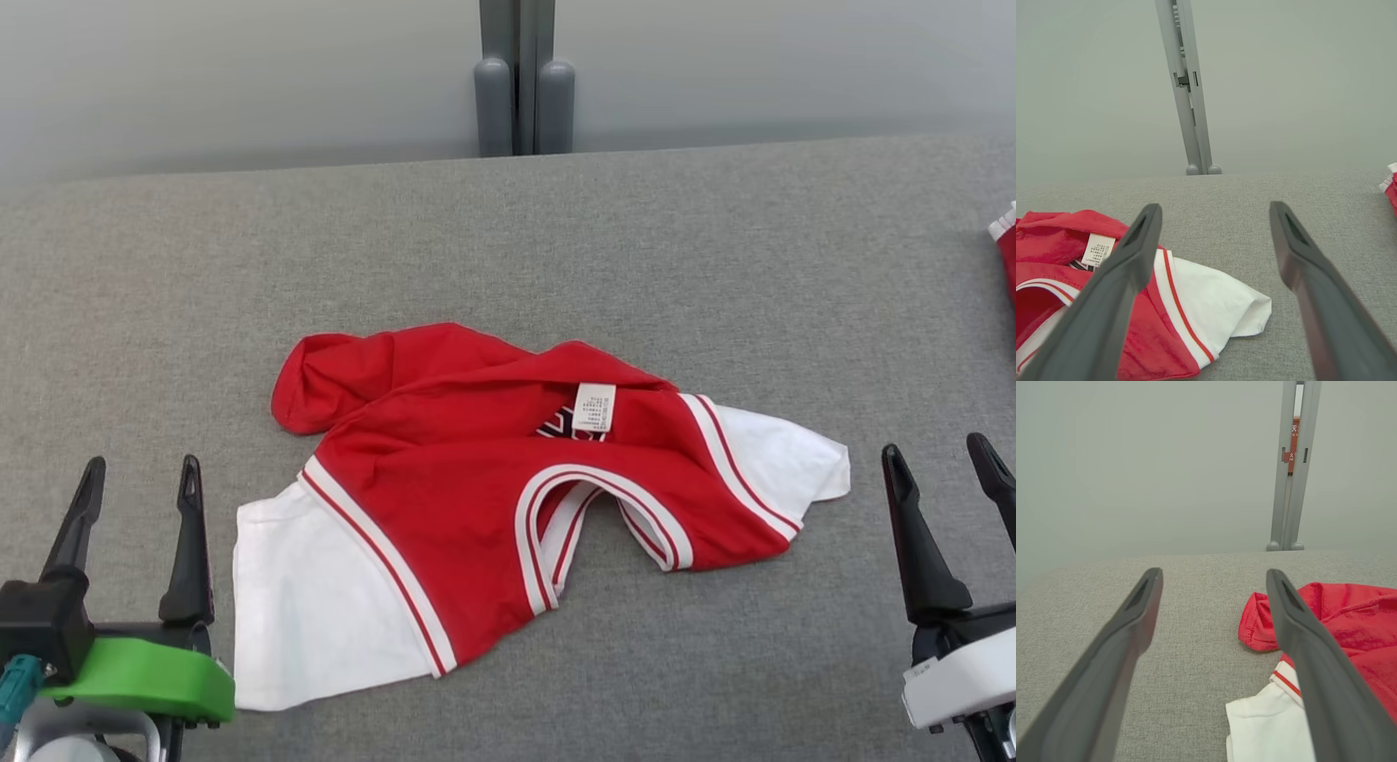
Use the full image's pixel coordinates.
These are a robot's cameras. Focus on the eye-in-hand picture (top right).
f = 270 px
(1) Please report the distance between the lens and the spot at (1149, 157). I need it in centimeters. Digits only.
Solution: 82.9
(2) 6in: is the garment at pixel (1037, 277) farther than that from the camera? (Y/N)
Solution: Y
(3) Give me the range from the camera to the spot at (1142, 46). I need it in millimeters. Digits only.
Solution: 664
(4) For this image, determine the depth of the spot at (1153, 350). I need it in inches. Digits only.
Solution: 8.1
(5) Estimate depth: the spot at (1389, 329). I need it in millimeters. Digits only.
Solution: 214
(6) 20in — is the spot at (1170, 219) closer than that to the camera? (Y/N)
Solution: Y
